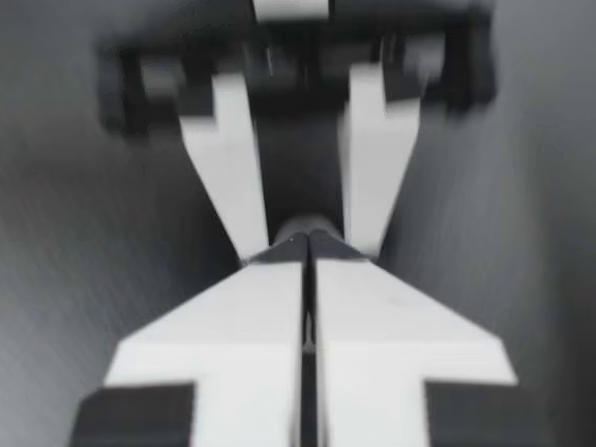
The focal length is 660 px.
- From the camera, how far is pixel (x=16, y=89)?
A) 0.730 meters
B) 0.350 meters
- B)
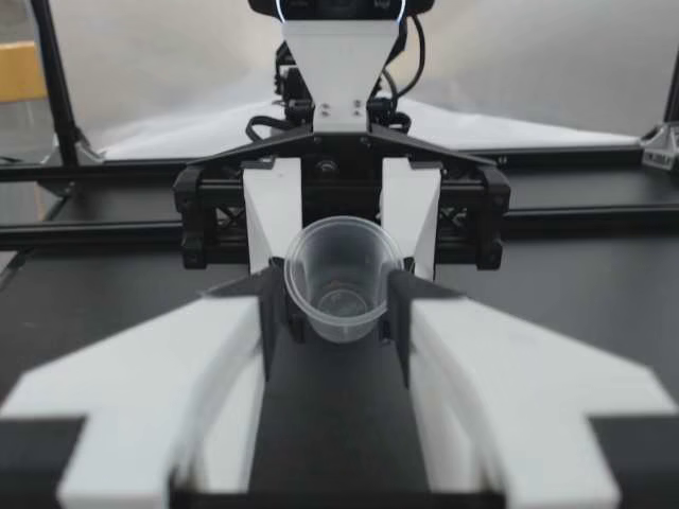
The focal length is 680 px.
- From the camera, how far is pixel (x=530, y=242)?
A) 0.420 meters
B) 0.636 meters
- B)
